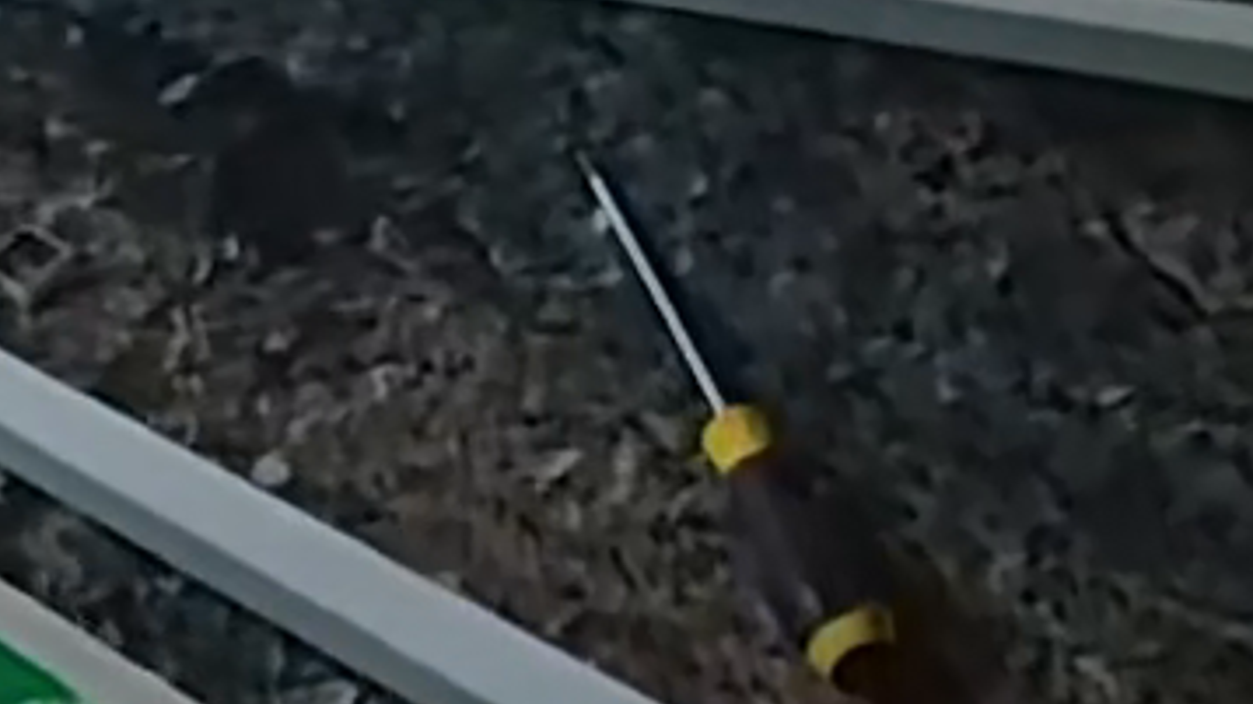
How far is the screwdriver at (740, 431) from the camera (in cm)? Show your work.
Edge pixels: (577, 155), (871, 668)
Actual size across the view ≈ 19.6 cm
Size in pixels = √((871 - 577)² + (668 - 155)²) = 591 px
Focal length ≈ 2070 px
Distance = focal length · actual size / size in pixels = 2070 · 19.6 / 591 = 68.6 cm
